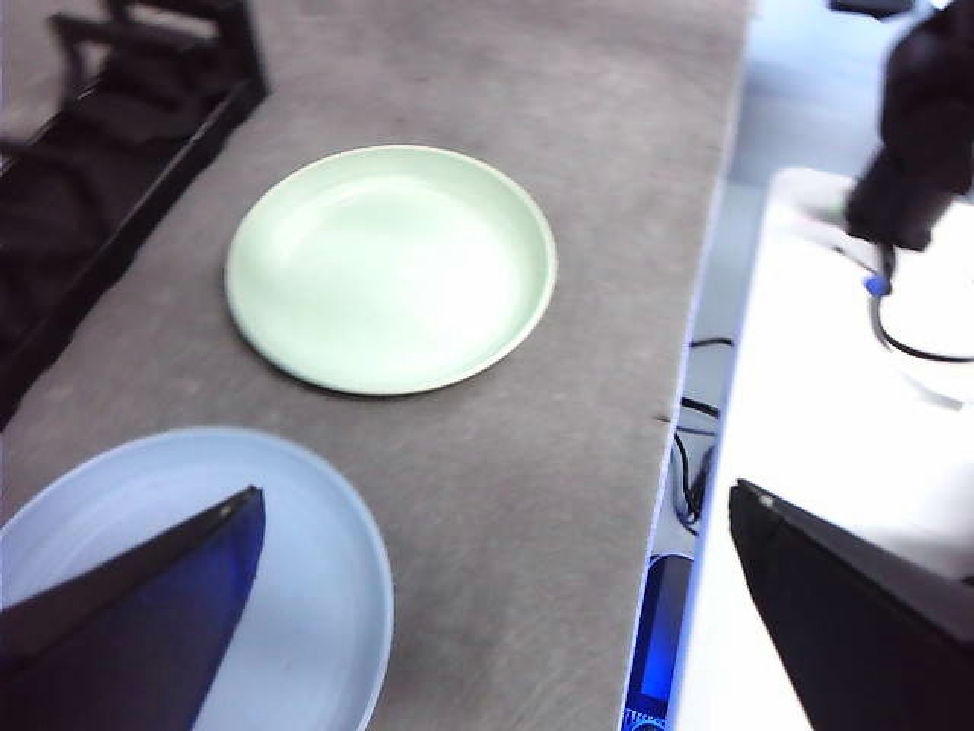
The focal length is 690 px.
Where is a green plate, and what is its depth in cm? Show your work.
Location: (391, 267)
Edges: (225, 271), (556, 271)
Span in pixels = 556 - 225 = 331 px
True span: about 20.5 cm
Depth = focal length * true span / span in pixels = 690 * 20.5 / 331 = 42.7 cm
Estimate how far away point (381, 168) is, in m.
0.490
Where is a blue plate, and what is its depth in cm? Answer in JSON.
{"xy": [312, 594], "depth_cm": 33.9}
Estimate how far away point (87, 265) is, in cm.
42.0
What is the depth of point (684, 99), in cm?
56.2
